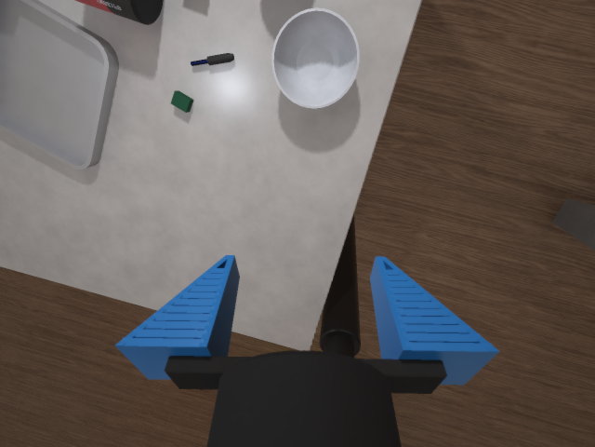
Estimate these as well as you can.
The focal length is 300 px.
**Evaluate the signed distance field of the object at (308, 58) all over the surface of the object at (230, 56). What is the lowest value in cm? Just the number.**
7.7

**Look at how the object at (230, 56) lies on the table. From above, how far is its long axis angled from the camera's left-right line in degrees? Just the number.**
7

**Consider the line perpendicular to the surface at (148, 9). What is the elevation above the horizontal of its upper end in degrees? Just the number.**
0

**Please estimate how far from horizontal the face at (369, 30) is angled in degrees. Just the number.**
0

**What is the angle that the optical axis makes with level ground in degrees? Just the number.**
64

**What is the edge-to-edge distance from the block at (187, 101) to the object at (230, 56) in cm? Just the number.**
4.7

